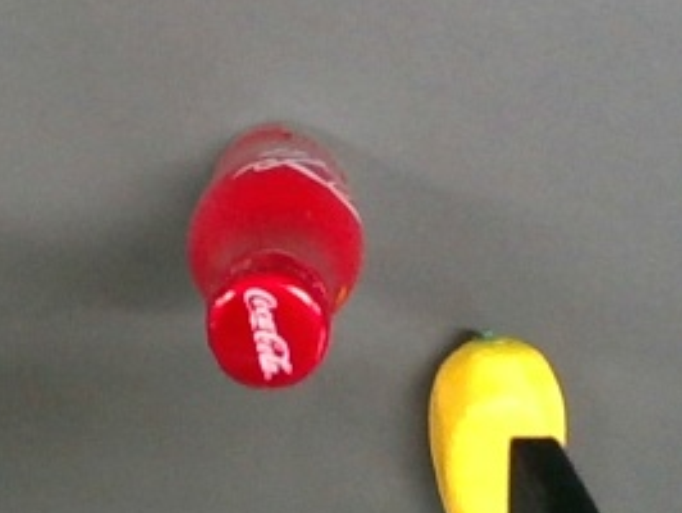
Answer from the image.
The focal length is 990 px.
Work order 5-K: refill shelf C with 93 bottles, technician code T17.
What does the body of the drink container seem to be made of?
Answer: Clear plastic or glass
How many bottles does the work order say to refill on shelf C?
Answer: 93 bottles
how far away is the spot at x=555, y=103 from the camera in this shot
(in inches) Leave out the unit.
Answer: 15.6
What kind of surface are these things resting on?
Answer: A plain grey surface
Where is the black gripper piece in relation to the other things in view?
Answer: It is at the bottom edge, overlapping part of the yellow object.
